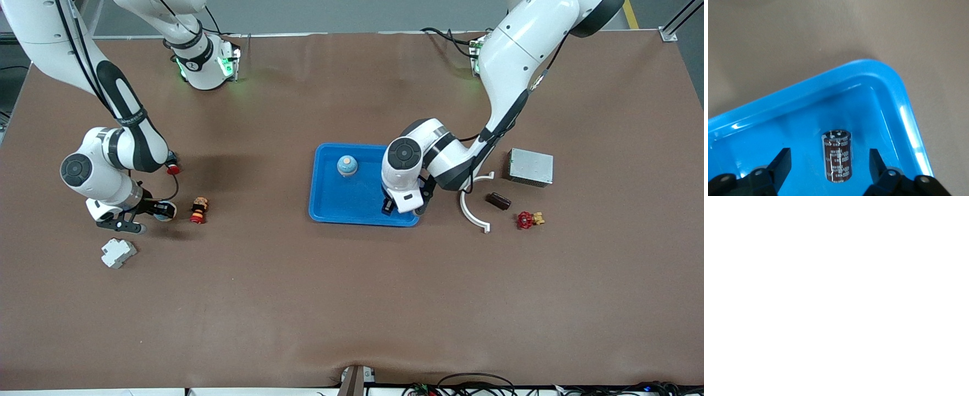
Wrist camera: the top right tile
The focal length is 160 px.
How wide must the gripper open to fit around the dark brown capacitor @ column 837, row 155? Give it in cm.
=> about 2.7 centimetres
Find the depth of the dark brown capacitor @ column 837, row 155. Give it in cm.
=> about 15.2 centimetres
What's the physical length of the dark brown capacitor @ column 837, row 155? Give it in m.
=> about 0.052 metres
